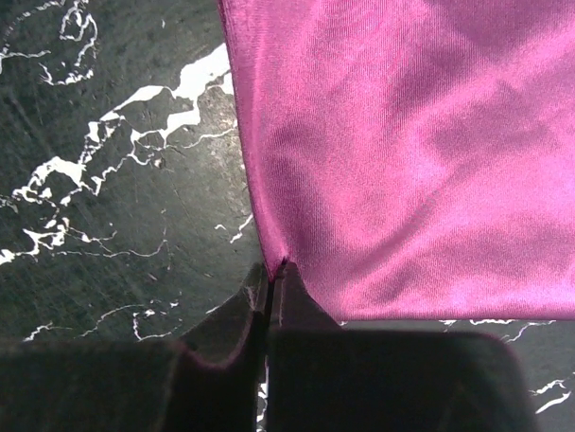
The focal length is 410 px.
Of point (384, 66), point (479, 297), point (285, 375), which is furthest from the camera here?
point (479, 297)

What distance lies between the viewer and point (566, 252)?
0.515ft

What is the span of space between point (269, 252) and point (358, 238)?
0.119ft

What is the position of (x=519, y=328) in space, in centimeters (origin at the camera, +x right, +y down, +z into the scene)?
(10.3, 5.0, 17.7)

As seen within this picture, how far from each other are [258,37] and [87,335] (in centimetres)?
16.1

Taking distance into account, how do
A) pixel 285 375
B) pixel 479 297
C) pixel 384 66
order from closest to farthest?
1. pixel 285 375
2. pixel 384 66
3. pixel 479 297

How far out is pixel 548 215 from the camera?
0.500 ft

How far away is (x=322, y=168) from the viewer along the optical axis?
0.508 feet

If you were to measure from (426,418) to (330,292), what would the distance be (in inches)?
5.65

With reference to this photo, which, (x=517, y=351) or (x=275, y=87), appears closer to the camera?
(x=275, y=87)

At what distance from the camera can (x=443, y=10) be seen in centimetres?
13.3

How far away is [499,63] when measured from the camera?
136 mm

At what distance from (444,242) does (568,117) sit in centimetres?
6.1

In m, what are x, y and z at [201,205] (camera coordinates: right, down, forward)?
(-0.035, -0.004, 0.171)

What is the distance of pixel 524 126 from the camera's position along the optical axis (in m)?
0.143

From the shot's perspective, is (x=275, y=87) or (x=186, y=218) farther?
(x=186, y=218)

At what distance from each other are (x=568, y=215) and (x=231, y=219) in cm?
13.2

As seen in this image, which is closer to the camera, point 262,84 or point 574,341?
point 262,84

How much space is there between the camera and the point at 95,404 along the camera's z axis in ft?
0.098

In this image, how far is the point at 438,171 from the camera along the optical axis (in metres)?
0.150

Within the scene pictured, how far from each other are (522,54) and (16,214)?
0.210m

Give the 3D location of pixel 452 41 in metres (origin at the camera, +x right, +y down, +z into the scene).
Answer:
(0.055, -0.058, 0.136)

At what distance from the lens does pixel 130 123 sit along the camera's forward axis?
0.161 metres
